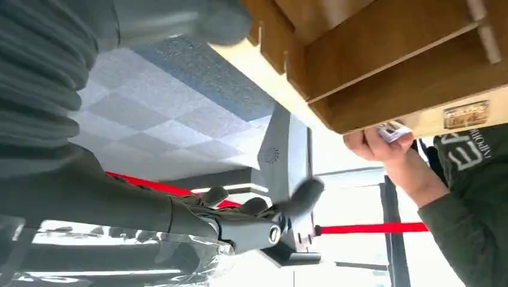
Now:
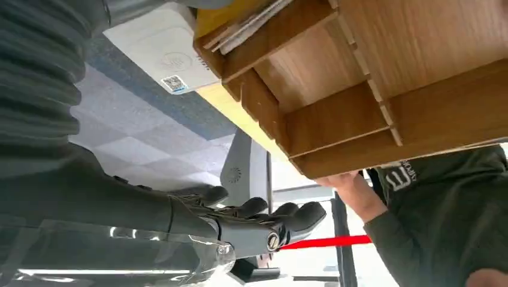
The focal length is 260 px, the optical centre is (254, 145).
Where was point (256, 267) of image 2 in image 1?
[295, 251]
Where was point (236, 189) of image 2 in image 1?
[273, 171]
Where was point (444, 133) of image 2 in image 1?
out of view
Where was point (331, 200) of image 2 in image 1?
[380, 185]
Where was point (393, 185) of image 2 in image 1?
[458, 163]
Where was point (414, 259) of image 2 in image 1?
[486, 254]
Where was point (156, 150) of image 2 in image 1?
[197, 133]
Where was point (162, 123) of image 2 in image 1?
[200, 105]
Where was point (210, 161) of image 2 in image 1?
[250, 142]
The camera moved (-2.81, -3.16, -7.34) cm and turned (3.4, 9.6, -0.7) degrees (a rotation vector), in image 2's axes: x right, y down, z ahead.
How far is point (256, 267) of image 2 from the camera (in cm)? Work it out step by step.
Match in image 1: (295, 251)
Lens distortion: small
With the camera's turn undone = (295, 251) rotated by (-3.4, -9.6, 0.7) degrees = (250, 268)
Parallax in x = 250 − 256 = -6 px, too small to triangulate
Depth ≈ 116.7 cm
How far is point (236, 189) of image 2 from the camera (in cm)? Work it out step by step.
Match in image 1: (273, 171)
Lens distortion: small
With the camera's turn undone = (273, 171) rotated by (-3.4, -9.6, 0.7) degrees = (229, 187)
Parallax in x = 229 − 236 = -7 px, too small to triangulate
Depth ≈ 139.2 cm
